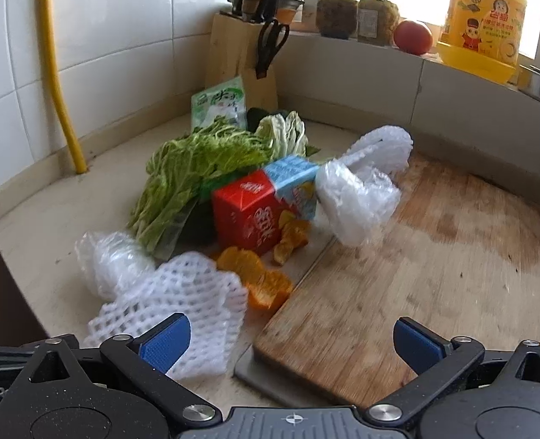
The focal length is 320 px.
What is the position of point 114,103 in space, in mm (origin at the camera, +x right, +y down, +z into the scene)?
(-303, -230, 537)

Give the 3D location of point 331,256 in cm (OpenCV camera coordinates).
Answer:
(5.7, 3.4, 29.0)

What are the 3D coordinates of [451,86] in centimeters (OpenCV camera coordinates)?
(31.0, -24.3, 45.7)

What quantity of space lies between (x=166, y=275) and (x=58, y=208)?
285 mm

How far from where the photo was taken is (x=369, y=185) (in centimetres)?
25.6

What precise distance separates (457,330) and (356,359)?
0.310 ft

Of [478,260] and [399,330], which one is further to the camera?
[478,260]

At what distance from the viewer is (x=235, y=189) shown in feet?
0.967

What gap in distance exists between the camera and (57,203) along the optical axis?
40.8cm

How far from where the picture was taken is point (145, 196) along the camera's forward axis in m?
0.360

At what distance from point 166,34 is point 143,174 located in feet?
1.112

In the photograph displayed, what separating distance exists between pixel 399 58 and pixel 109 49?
52.7 centimetres

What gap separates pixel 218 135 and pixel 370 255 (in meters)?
0.199

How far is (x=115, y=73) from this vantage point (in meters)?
0.511

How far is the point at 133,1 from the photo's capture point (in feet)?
1.518

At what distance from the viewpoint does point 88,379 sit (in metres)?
0.063

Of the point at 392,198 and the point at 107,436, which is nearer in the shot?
the point at 107,436

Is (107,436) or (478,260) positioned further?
(478,260)

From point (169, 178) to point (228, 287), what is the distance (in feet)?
0.415

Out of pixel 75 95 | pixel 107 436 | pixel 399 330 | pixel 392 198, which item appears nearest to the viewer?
pixel 107 436

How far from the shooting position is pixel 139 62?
0.544 m

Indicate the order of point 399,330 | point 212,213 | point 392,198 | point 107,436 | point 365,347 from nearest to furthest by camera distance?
point 107,436 → point 399,330 → point 365,347 → point 392,198 → point 212,213

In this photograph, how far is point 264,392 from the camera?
20.1 cm
